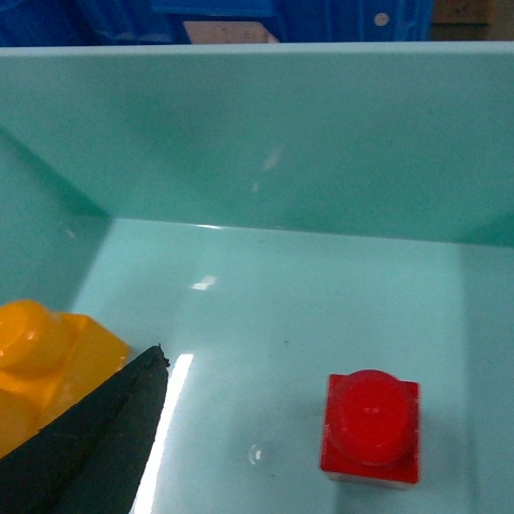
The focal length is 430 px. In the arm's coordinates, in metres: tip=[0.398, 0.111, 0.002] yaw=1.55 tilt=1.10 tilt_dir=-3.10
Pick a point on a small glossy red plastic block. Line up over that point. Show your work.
Small glossy red plastic block: pixel (369, 439)
Where the gripper would land: (348, 396)
Offset right in the picture: about 0.005 m
Offset up in the picture: about -0.012 m
Picture right, in the arm's axes = (cos(yaw), sin(yaw)) = (cos(1.55), sin(1.55)) = (0.021, 1.000)
Picture up, in the arm's axes = (-sin(yaw), cos(yaw)) = (-1.000, 0.021)
Move = offset right * picture right + offset up * picture up = 0.005 * (0.021, 1.000) + (-0.012) * (-1.000, 0.021) = (0.012, 0.005) m
New position = tip + move = (0.398, 0.111) + (0.012, 0.005) = (0.410, 0.116) m
Length of the move = sqrt(0.012^2 + 0.005^2) = 0.013 m
Lined up already (within 0.02 m)? 0.013 < 0.02, so yes
